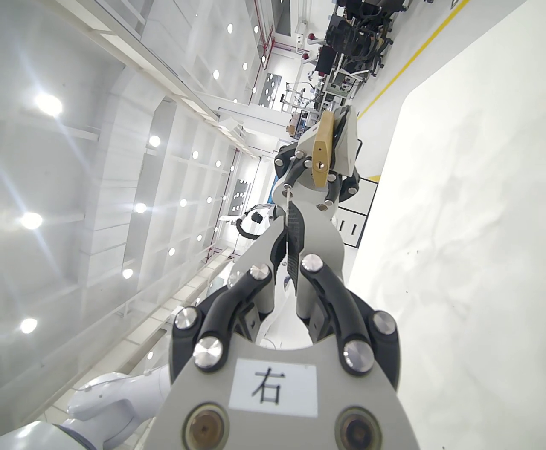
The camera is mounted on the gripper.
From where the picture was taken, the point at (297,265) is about 0.104 metres away.
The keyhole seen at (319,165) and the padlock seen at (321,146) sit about 0.016 metres from each other.
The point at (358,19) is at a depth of 3.021 metres.
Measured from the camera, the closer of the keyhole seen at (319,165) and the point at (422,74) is the keyhole seen at (319,165).
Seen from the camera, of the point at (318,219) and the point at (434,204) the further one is the point at (434,204).
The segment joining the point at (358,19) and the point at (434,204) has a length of 4.272 metres.
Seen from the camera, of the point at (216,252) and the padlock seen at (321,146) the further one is the point at (216,252).
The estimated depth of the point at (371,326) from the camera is 0.067 metres.
